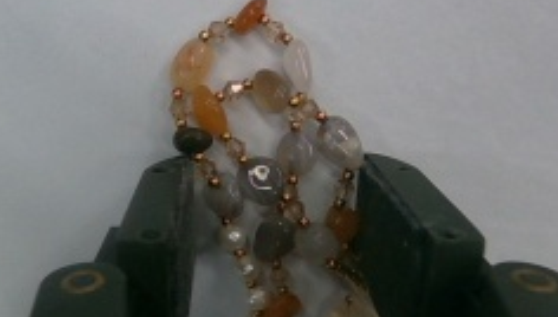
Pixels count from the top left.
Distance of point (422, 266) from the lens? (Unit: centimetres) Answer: Close to 7 cm.
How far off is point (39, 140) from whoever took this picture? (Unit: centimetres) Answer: It's roughly 10 cm from the lens.
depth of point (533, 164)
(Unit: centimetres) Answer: It's 11 cm away.
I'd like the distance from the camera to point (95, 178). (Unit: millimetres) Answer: It's roughly 106 mm from the lens.
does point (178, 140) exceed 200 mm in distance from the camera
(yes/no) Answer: no
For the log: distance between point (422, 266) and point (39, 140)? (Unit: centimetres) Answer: Roughly 8 cm.
